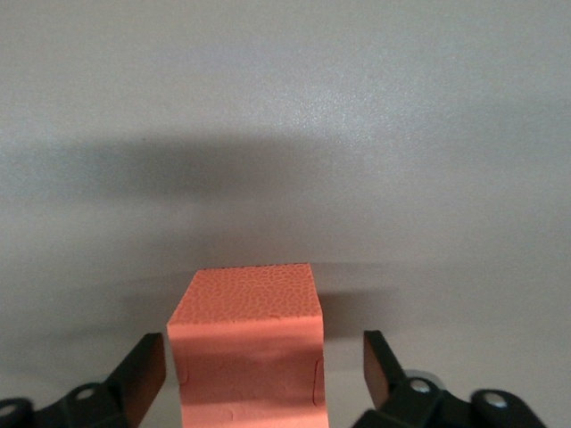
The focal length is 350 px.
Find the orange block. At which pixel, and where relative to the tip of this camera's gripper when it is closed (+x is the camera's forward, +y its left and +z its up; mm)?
(247,343), offset (-35, 4, 12)

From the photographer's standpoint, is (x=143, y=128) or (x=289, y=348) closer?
(x=289, y=348)

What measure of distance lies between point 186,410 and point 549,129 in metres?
0.208

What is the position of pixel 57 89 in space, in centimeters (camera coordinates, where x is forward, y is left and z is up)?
(15.8, 10.7, 5.8)

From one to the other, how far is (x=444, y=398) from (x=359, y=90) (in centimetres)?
12.9

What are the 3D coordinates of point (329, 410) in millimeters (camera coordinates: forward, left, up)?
(200, -24, -114)

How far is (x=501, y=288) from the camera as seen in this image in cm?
18.6

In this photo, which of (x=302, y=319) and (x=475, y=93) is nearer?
(x=302, y=319)

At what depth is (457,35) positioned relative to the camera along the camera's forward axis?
0.158 meters

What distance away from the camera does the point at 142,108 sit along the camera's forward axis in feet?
0.528

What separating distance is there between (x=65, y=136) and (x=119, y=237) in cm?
5.4

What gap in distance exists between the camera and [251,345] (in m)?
0.129

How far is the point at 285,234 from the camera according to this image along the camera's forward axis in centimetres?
17.6

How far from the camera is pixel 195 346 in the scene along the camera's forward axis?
0.128 metres

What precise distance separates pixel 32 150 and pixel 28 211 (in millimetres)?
31

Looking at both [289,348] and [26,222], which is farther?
[26,222]

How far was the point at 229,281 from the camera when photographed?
0.541 ft

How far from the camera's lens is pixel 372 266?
18.1 cm
